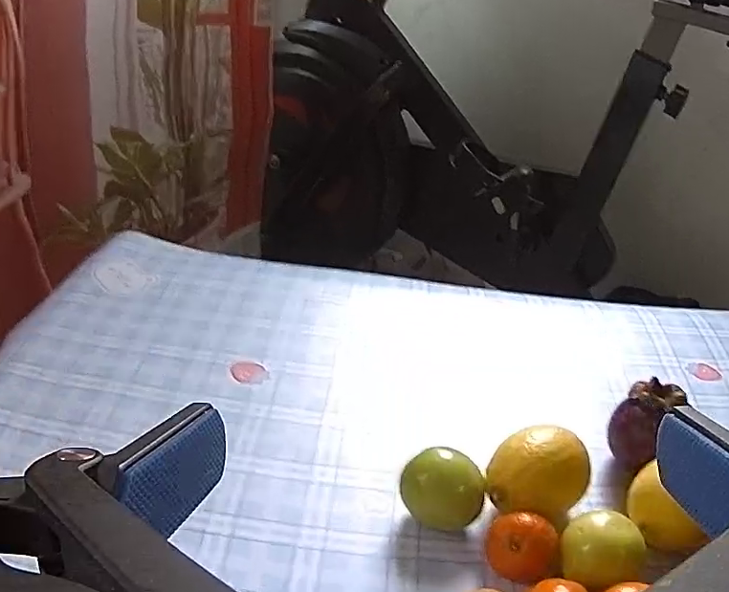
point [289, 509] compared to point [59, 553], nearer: Point [59, 553]
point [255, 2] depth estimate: 1.123 m
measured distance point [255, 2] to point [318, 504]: 0.957 m
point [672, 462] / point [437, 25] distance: 1.450 m
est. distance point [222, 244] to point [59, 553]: 1.216 m
